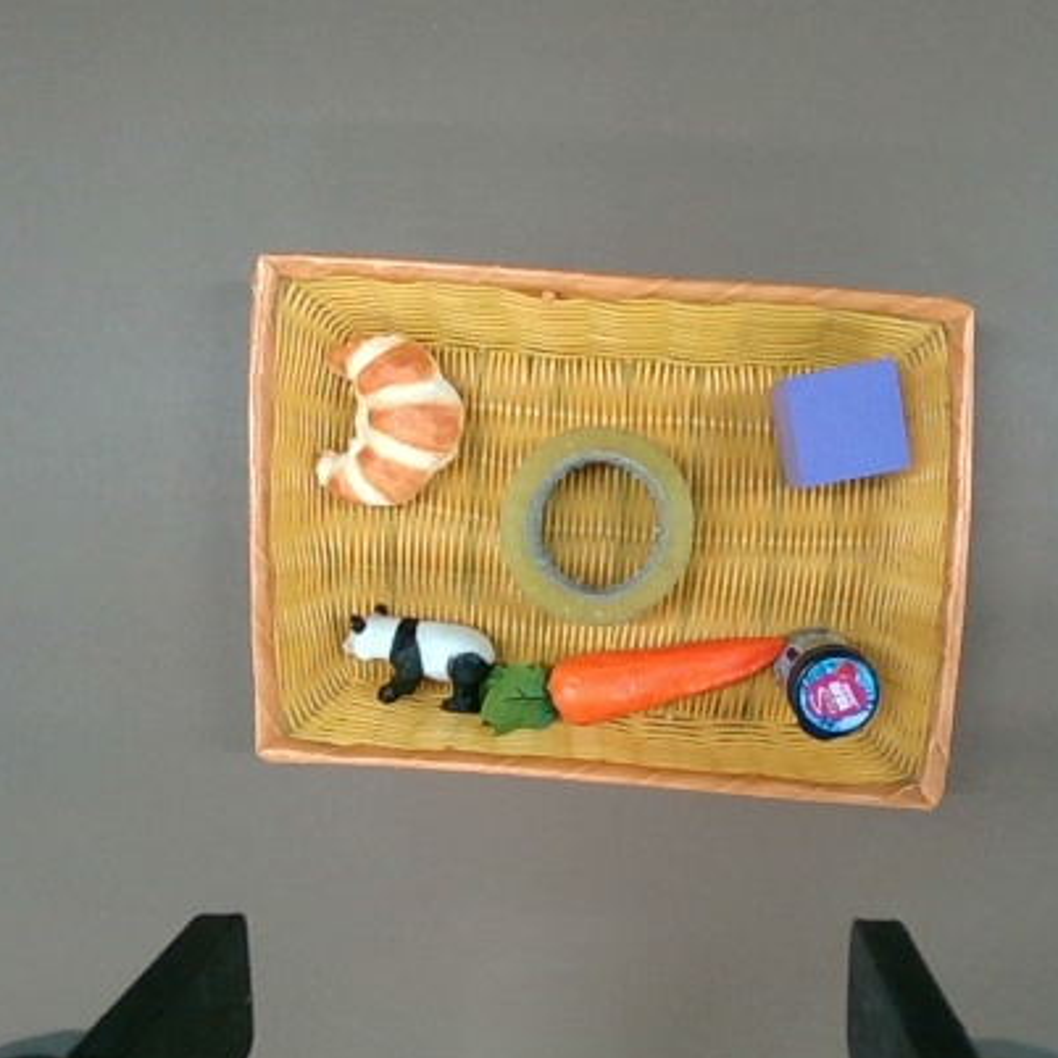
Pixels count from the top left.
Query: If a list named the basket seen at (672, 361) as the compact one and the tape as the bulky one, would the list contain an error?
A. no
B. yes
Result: B.
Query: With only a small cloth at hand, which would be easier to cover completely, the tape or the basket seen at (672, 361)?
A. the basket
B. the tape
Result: B.
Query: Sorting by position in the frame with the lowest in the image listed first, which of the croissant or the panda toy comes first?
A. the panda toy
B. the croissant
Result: A.
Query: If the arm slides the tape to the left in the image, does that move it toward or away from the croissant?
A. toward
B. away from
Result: A.
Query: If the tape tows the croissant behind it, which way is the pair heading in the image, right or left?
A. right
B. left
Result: A.
